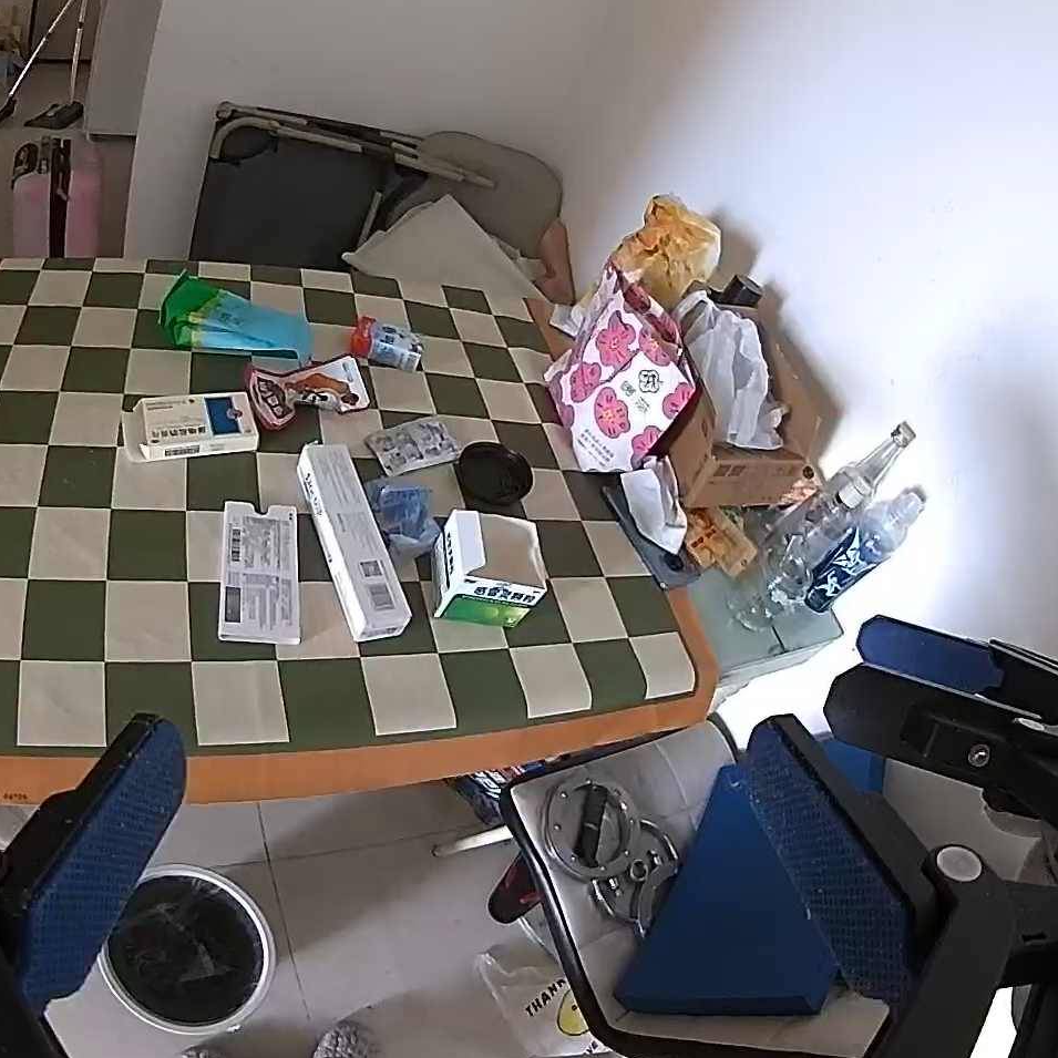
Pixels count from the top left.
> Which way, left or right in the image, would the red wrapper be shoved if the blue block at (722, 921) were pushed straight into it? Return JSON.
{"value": "left"}
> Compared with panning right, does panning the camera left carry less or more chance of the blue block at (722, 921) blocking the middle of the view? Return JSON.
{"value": "less"}
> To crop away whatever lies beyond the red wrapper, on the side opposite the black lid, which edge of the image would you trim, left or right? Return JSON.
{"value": "left"}
